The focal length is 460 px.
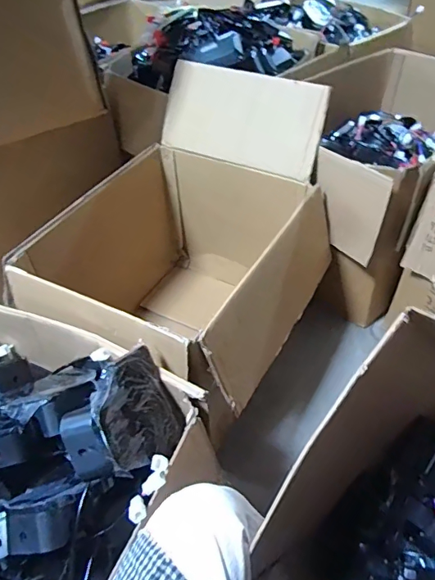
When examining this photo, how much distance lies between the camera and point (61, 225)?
1.017m

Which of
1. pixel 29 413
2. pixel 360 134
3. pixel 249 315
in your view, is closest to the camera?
pixel 29 413

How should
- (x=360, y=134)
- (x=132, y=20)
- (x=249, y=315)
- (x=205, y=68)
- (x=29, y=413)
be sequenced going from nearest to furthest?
(x=29, y=413), (x=249, y=315), (x=205, y=68), (x=360, y=134), (x=132, y=20)

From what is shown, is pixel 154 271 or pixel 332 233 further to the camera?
pixel 154 271

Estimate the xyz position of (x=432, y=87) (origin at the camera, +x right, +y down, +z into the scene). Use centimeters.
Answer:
(68.4, -64.7, 144.0)

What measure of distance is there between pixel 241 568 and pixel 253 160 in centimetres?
89.0

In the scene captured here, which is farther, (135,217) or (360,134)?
(360,134)

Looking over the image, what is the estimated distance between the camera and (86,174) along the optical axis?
53.81 inches

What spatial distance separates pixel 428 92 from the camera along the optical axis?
1.447 metres

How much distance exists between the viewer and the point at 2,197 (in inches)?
47.08

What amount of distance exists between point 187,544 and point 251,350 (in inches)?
16.72

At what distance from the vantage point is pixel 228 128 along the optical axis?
114.7cm

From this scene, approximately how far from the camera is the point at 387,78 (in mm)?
1464

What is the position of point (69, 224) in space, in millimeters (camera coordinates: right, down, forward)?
(-330, -146, 1033)

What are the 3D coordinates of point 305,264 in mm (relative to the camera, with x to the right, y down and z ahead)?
(194, -57, 1012)

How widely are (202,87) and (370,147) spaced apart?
0.489 meters

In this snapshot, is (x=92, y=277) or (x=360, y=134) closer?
(x=92, y=277)

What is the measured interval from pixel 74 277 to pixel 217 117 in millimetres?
529

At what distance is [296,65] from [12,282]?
1.048 m

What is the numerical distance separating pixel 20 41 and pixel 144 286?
2.183ft

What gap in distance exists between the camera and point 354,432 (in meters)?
0.827

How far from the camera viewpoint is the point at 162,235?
4.314ft

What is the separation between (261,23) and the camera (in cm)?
134.0
